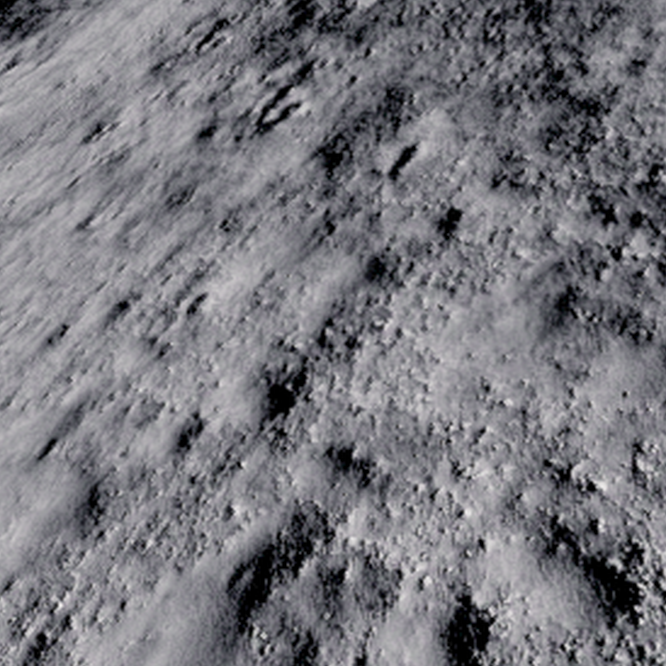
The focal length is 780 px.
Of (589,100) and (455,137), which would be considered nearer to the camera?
(589,100)

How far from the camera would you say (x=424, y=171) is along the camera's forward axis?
11125 millimetres

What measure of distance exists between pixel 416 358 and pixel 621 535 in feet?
10.0

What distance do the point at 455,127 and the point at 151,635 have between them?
8.55 metres

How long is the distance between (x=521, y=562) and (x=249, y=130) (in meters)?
11.8

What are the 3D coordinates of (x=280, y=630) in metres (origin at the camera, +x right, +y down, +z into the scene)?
(-0.37, 2.25, 5.82)

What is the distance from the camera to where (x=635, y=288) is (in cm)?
729

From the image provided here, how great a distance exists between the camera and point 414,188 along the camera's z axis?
10.8 metres

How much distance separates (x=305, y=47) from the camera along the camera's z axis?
1852 centimetres

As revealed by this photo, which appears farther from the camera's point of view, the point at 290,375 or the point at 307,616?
the point at 290,375

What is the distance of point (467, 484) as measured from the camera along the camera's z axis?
6188 millimetres

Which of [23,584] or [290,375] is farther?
[290,375]

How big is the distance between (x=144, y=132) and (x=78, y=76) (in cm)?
859

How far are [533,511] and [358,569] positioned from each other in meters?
1.43

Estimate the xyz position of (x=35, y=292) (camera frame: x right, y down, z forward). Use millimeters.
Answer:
(-4654, -592, 13140)

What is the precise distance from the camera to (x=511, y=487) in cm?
598

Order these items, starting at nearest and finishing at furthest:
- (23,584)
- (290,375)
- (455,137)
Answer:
(23,584), (290,375), (455,137)

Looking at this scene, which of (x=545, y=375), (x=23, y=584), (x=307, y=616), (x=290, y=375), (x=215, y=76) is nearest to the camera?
(x=307, y=616)

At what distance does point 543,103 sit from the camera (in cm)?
1142

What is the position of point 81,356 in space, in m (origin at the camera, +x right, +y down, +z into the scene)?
(-3.24, 0.34, 10.73)

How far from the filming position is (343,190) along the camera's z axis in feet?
38.3

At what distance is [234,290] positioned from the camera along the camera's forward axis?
10529mm

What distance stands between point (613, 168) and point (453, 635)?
6.27 metres
